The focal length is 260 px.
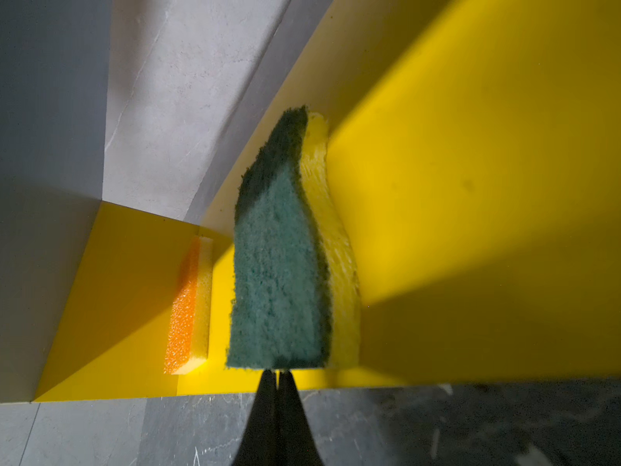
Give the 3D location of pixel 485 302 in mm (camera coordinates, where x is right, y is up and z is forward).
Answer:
(42, -16, 70)

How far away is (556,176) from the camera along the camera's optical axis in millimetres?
65

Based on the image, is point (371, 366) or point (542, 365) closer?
point (542, 365)

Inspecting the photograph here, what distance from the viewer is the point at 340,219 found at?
0.116 meters

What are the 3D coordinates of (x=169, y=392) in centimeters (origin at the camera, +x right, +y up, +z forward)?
(-15.1, -15.9, 26.2)

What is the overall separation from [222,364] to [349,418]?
11.6 cm

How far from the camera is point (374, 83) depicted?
11.8 centimetres

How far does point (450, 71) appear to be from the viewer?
0.090 meters

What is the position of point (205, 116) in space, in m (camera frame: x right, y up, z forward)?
(-0.170, 0.174, 0.398)

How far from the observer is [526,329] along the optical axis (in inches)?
2.49

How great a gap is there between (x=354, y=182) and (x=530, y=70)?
0.059m

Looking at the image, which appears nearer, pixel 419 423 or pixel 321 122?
pixel 419 423

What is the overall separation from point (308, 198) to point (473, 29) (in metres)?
0.071

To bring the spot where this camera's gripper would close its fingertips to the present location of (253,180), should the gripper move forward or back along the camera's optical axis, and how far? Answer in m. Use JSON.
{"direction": "forward", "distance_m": 0.053}

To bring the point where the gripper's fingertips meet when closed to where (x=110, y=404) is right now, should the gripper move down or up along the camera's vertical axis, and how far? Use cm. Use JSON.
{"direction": "down", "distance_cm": 28.4}

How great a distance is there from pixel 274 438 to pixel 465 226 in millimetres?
72

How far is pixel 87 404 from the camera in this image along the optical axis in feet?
1.553

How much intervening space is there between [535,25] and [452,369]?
0.085 metres

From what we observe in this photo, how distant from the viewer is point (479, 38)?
0.278ft

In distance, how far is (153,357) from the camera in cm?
26.3

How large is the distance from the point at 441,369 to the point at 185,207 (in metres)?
0.600

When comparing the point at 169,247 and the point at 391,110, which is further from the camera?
the point at 169,247

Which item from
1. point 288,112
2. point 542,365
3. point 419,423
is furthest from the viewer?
point 288,112

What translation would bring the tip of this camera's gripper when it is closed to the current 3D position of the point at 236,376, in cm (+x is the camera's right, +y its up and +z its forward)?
(-3.6, -3.7, 7.2)

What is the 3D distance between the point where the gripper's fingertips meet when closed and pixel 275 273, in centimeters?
3.8

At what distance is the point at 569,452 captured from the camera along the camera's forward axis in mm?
63

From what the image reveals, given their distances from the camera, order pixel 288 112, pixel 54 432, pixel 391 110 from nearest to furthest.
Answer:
pixel 391 110 < pixel 288 112 < pixel 54 432
